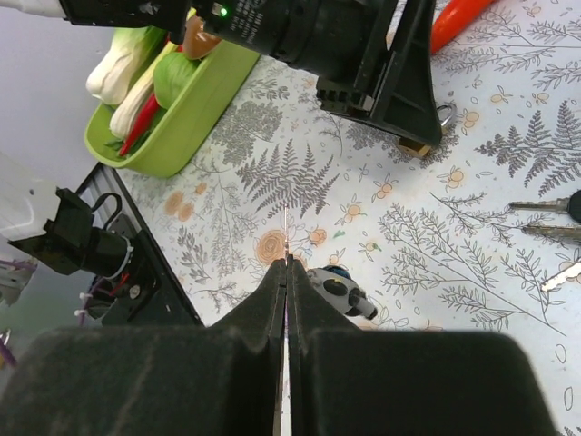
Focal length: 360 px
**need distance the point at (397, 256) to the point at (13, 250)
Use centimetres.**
75.8 cm

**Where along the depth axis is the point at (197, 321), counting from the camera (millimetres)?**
401 mm

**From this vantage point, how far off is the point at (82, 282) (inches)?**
23.2 in

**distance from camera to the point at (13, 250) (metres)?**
0.702 m

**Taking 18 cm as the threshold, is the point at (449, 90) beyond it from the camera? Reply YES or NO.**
YES

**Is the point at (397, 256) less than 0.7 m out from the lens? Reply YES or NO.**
YES

